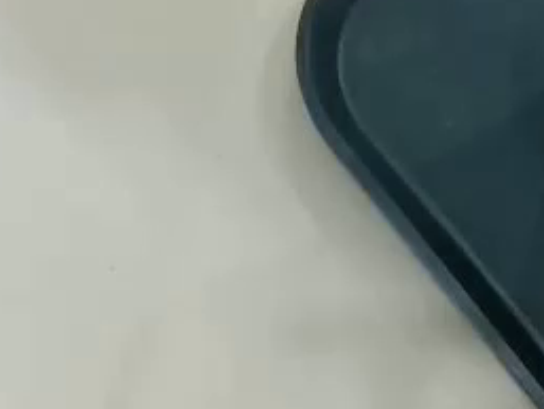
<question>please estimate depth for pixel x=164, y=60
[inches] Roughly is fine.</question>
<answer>12</answer>
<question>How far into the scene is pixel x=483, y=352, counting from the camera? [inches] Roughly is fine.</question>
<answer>10</answer>
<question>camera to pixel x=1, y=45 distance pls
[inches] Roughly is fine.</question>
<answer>12</answer>
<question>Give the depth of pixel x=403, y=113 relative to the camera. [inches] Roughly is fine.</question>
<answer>11</answer>
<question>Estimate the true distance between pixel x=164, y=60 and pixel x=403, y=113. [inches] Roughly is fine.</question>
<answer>4</answer>
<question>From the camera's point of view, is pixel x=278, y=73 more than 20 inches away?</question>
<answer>No</answer>
